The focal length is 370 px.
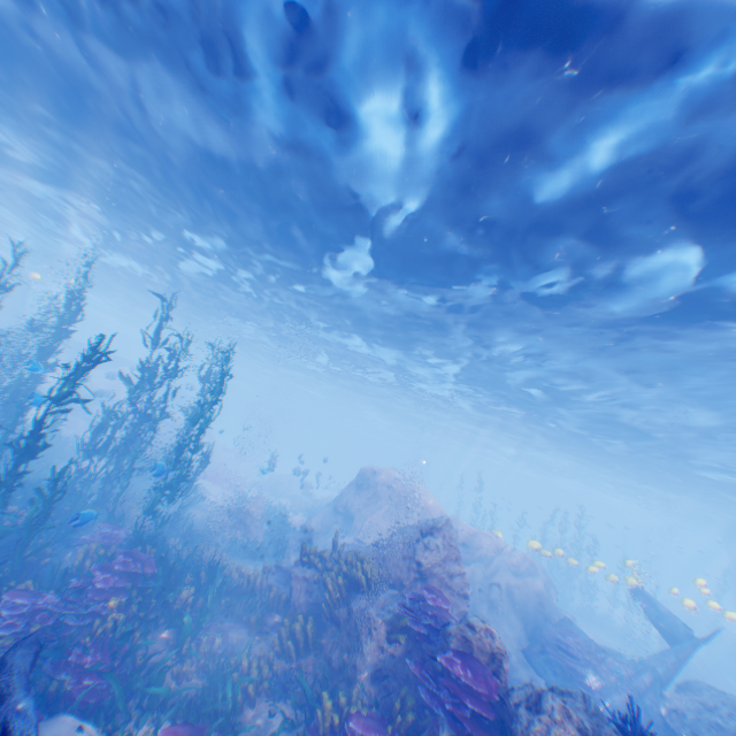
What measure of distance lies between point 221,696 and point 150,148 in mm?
15657

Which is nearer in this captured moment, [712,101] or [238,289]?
[712,101]

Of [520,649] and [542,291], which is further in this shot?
[520,649]

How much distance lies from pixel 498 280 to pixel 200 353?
62166 millimetres

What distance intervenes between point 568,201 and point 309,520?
64.3ft

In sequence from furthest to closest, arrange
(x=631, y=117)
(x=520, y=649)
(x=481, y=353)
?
(x=481, y=353) > (x=520, y=649) > (x=631, y=117)

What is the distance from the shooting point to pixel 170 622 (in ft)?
28.0

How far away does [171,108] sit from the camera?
1042 cm

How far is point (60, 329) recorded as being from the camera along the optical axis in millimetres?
13234

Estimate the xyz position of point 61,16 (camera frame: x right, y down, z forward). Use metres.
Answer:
(-7.34, -8.41, 8.81)

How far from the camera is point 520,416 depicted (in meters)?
28.8

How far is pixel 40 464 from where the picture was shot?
15445 millimetres

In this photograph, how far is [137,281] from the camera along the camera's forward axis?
3103 cm

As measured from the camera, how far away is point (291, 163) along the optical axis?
426 inches

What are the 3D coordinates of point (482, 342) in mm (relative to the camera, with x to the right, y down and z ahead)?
(5597, -1266, 18000)

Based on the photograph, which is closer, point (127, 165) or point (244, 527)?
point (127, 165)

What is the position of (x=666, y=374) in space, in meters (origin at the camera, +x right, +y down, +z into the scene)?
(11.91, 0.25, 14.69)

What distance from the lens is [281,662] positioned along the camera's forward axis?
8391 millimetres

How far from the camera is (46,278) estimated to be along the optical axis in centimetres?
4681

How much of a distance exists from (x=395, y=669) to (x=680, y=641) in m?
15.2

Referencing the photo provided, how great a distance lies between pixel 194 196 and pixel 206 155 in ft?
10.2

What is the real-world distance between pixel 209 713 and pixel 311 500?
959 inches

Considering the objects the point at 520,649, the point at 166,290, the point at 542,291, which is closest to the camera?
the point at 542,291
